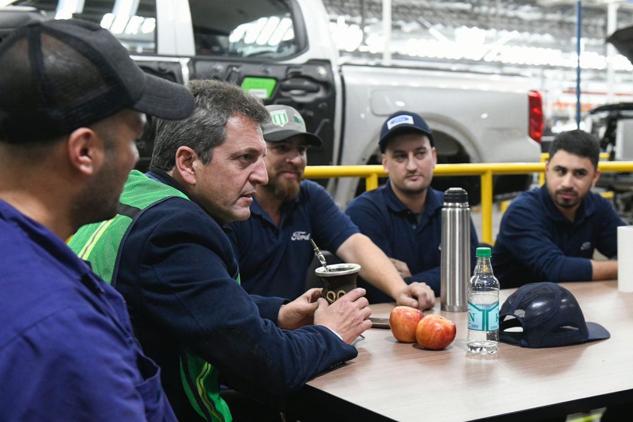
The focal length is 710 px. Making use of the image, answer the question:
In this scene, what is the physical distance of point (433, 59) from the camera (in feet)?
58.7

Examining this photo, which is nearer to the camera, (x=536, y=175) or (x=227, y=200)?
(x=227, y=200)

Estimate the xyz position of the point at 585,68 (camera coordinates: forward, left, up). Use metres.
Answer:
(21.00, -7.99, 4.21)

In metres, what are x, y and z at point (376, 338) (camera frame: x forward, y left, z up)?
(2.07, -0.17, -0.37)

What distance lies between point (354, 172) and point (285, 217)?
0.95 metres

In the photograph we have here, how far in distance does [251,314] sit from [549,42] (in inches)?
679

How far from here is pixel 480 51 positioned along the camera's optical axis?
53.0 feet

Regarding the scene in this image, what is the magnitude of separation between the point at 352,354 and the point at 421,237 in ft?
5.27

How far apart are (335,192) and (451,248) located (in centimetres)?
291

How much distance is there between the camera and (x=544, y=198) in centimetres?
342

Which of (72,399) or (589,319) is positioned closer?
(72,399)

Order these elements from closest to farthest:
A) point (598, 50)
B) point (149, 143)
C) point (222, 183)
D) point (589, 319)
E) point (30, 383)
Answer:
point (30, 383)
point (222, 183)
point (589, 319)
point (149, 143)
point (598, 50)

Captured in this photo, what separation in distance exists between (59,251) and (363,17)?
9.08 metres

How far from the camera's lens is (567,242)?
3.44 meters

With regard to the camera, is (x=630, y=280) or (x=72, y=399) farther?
(x=630, y=280)

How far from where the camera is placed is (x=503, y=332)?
2.01m

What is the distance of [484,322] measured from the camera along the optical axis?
1.88m

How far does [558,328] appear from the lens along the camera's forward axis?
193cm

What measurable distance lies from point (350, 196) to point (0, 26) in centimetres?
283

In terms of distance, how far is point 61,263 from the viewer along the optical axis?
998mm

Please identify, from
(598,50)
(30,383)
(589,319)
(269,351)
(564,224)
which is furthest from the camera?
(598,50)

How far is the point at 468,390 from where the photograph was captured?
156 cm

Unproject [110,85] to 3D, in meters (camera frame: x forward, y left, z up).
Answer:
(1.06, 0.31, 0.19)
